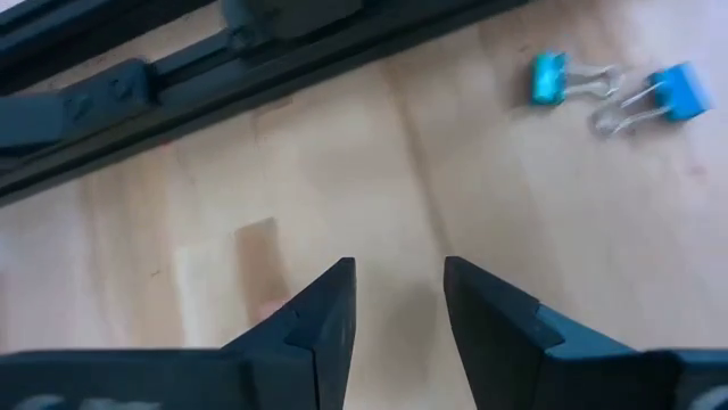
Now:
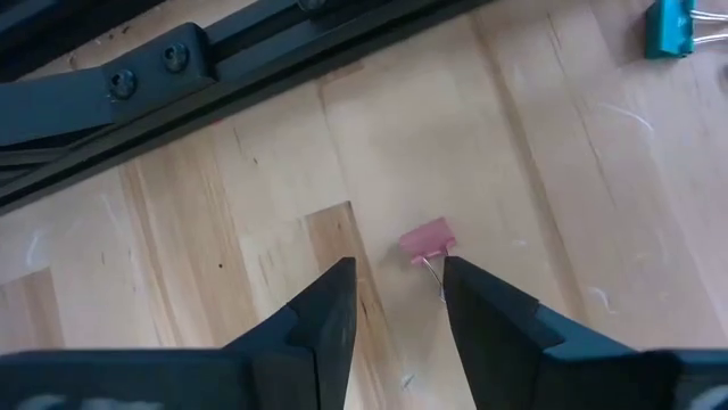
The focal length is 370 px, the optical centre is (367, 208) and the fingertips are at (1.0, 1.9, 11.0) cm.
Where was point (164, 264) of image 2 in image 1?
[105, 272]
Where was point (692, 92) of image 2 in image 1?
[566, 136]
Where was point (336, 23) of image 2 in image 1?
[260, 62]
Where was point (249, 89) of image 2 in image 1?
[191, 115]
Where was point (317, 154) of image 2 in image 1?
[248, 175]
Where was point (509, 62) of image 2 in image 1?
[416, 103]
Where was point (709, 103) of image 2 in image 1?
[580, 145]
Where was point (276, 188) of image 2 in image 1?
[210, 204]
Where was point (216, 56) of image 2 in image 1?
[162, 85]
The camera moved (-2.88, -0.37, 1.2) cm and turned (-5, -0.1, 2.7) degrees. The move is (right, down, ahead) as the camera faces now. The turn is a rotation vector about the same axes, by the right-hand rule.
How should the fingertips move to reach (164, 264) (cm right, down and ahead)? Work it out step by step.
In image 1: (105, 272)
Lens distortion: small
Without the rotation = (105, 272) rotated by (5, 0.1, -2.7) degrees = (112, 251)
Parallax in x = 112 - 164 = -52 px
Pixels from centre = 112 - 367 = -255 px
Depth = (focal length × move right - pixels from centre × move ahead) / parallax = (370 × (-2.88) - (-255) × 1.2) / (-52) = (-1065.6 - (-306)) / (-52) = -759.6 / (-52) = 14.6 cm
Right of the camera = (x - centre x) × depth / focal length = (164 - 367) × 14.6 / 370 = -8.0 cm
Down from the camera = (y - centre y) × depth / focal length = (264 - 208) × 14.6 / 370 = 2.2 cm
Offset = (right, down, depth) - fingertips = (-8.0, 2.2, 14.6) - (1.0, 1.9, 11.0) = (-9.0, 0.3, 3.6) cm
Between the fingers? no
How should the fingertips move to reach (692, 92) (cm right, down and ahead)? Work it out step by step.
In image 1: (566, 136)
Lens distortion: small
Without the rotation = (566, 136) rotated by (5, 0.1, -2.7) degrees = (567, 92)
Parallax in x = 567 - 692 = -125 px
Pixels from centre = 567 - 367 = 200 px
Depth = (focal length × move right - pixels from centre × move ahead) / parallax = (370 × (-2.88) - 200 × 1.2) / (-125) = (-1065.6 - 240) / (-125) = -1305.6 / (-125) = 10.4 cm
Right of the camera ≈ 9.3 cm
Down from the camera ≈ -3.3 cm
Offset = (right, down, depth) - fingertips = (9.3, -3.3, 10.4) - (1.0, 1.9, 11.0) = (8.3, -5.2, -0.6) cm
Between the fingers? no
